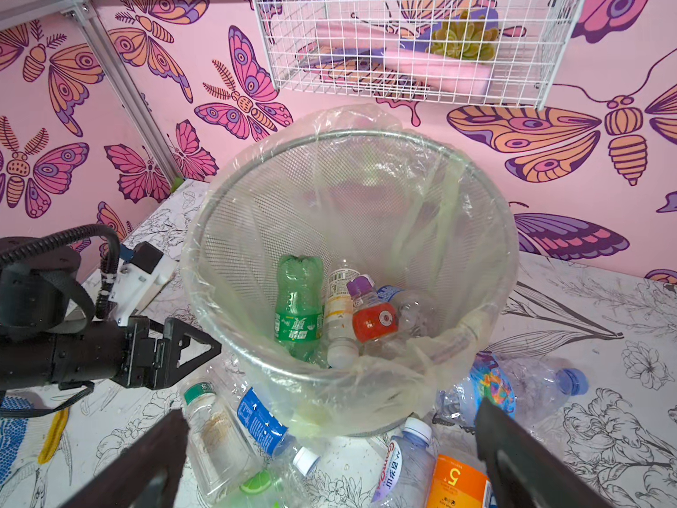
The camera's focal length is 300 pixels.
the small succulent at x=463, y=39 relative to the jaws, all three axes please Right by 11.8 cm, up by 13.3 cm and forward by 26.3 cm.
How far should I advance the hand so its fingertips are level with the green bottle at x=296, y=307? 23.4 cm.
Where is the green bottle at x=296, y=307 left-right relative to the gripper fingers, and how far? Left by 4.5 cm.
